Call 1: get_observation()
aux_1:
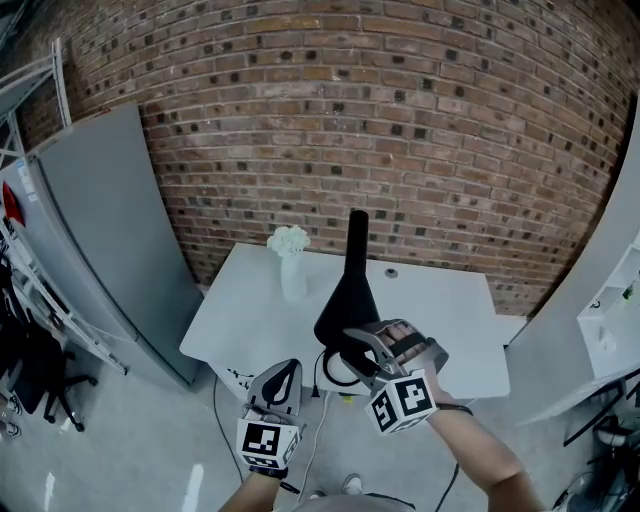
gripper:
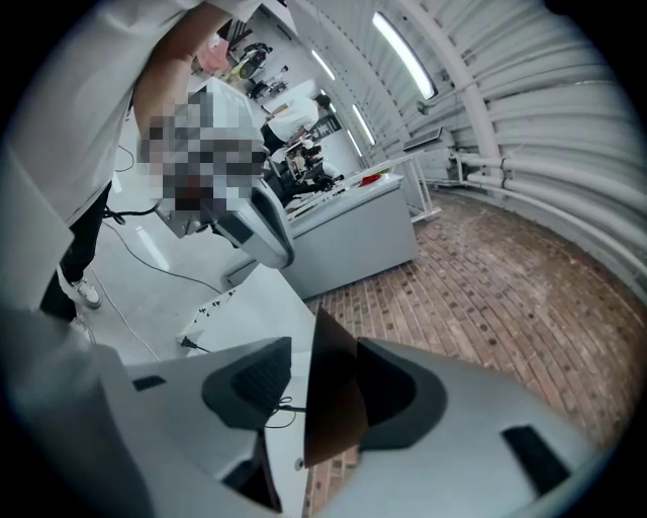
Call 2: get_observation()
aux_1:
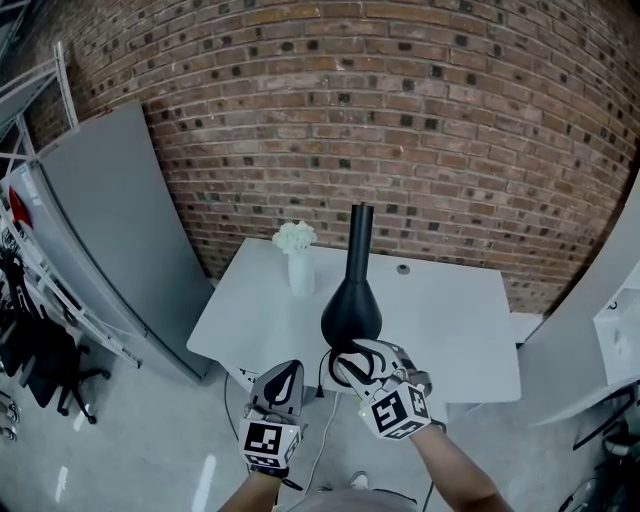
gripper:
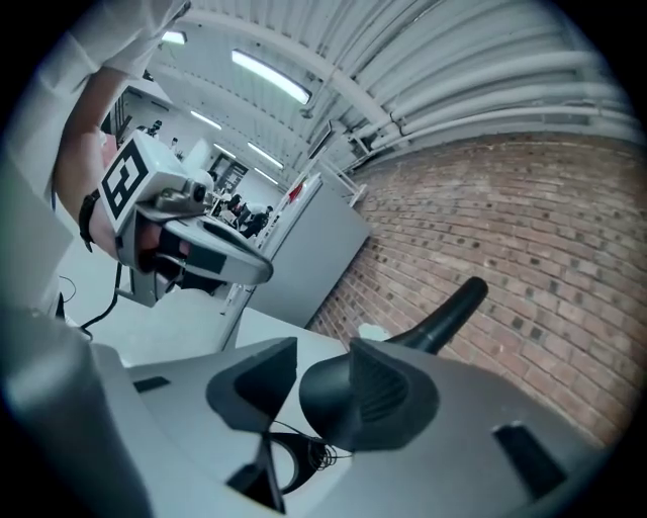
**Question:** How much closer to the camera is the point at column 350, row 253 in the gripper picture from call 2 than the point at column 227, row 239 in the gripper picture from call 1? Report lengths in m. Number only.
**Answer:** 0.25

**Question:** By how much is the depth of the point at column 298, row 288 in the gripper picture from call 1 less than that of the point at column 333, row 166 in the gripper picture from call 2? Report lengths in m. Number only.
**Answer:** 0.19

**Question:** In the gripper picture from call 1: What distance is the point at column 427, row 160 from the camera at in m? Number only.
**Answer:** 1.73

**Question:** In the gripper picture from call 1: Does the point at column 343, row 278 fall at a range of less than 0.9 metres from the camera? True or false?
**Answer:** false

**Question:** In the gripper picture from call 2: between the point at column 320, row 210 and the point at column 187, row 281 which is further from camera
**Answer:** point at column 320, row 210

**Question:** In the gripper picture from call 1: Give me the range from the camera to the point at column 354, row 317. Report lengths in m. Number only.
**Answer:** 0.93

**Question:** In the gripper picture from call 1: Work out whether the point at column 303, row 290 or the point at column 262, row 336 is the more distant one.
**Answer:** point at column 303, row 290

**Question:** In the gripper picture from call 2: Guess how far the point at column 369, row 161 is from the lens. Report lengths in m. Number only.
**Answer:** 1.94

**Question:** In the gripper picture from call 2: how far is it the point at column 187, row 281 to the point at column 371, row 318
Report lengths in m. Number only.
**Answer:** 0.84

